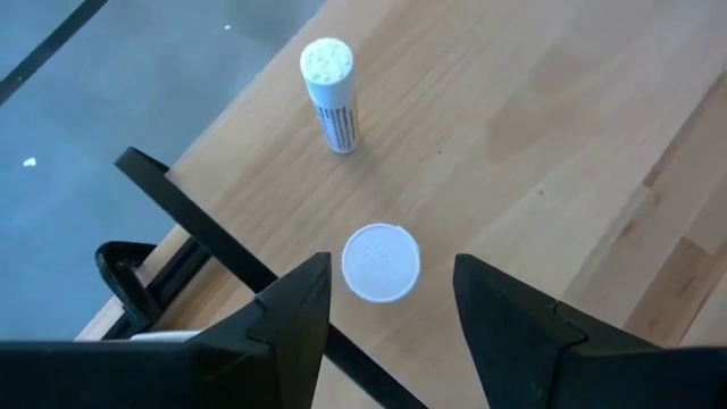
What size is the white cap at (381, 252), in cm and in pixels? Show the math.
Physical size ≈ 2.6 cm
Opposite edges: (381, 223), (381, 302)
Size in the image = 302 - 223 = 79 px
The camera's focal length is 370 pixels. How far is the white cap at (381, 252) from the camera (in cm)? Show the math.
Depth = focal length × physical size / size in the image = 370 × 2.6 / 79 = 12.2 cm
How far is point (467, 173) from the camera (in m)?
0.191
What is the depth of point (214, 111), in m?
1.276
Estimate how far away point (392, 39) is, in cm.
20.5
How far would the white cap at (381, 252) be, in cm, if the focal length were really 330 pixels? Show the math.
Depth = focal length × physical size / size in the image = 330 × 2.6 / 79 = 10.9 cm
